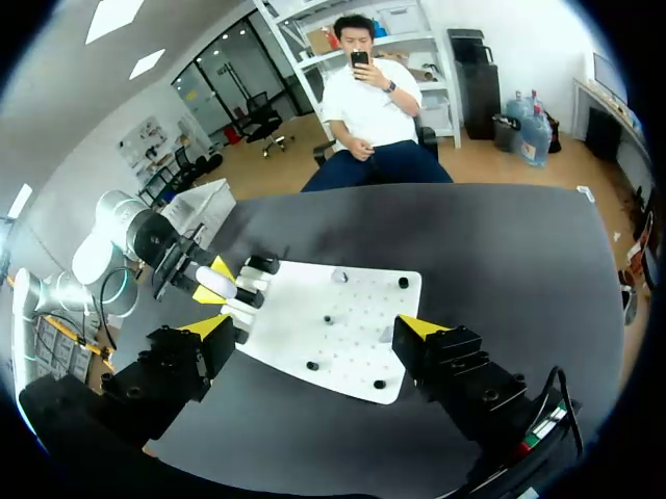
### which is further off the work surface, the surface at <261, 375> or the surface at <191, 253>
the surface at <191, 253>

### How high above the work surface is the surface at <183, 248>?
13.1 cm

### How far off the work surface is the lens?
25.0 cm

